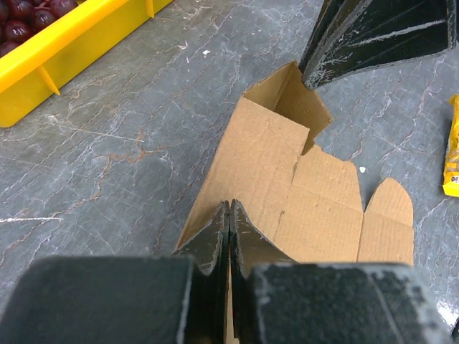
<question>Measured only along the gripper's pointing direction, how far away from the fingertips is the yellow tray at pixel (39, 67), in inches?</question>
<answer>4.3</answer>
<question>Please report the left/right offset of the yellow tray at pixel (39, 67) from the gripper. Give it in inches.</question>
<answer>left by 5.5</answer>
